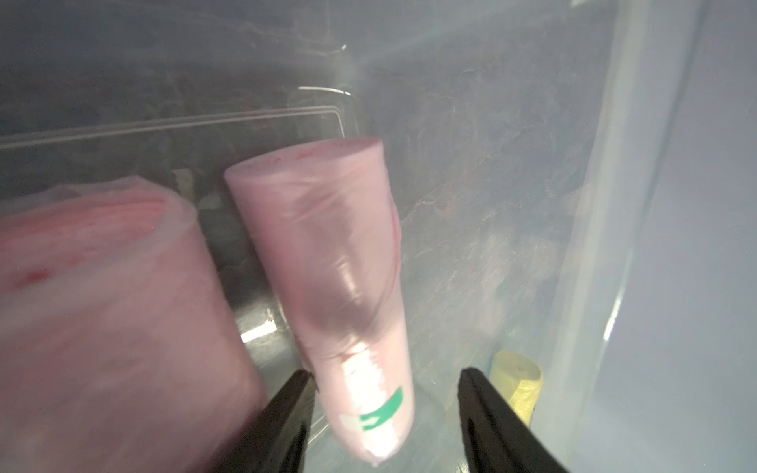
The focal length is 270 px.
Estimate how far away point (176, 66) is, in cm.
7.6
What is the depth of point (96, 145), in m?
0.070
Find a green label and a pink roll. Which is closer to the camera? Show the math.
Green label: at (374, 419), depth ≈ 10.9 cm
Pink roll: at (343, 296), depth ≈ 8.8 cm
Comparison: 8.8 < 10.9
Answer: pink roll
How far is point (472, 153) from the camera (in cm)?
17.8
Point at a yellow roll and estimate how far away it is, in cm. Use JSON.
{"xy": [516, 380], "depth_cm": 27.6}
